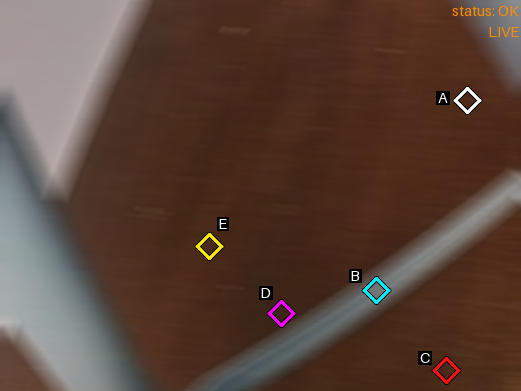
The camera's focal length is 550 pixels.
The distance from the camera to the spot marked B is 9 inches.
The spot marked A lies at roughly 9 inches from the camera.
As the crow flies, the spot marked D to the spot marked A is 5 inches.
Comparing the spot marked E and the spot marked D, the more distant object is the spot marked E.
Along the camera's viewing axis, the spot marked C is 8 inches out.
